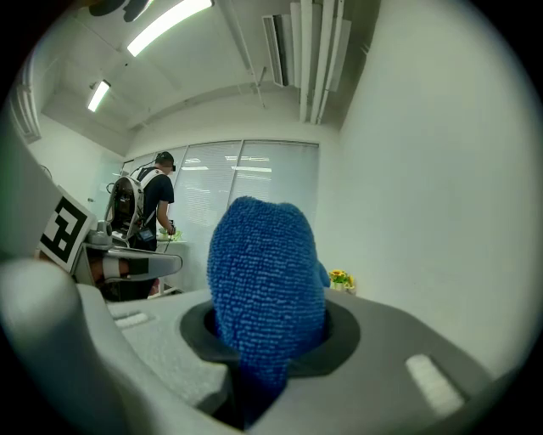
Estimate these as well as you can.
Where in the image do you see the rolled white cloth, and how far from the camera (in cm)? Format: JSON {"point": null, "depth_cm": null}
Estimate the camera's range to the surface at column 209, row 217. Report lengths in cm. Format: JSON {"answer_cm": 160}
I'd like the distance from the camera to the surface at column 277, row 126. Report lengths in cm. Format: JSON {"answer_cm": 163}
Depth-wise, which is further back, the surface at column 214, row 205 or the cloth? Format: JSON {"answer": "surface at column 214, row 205"}
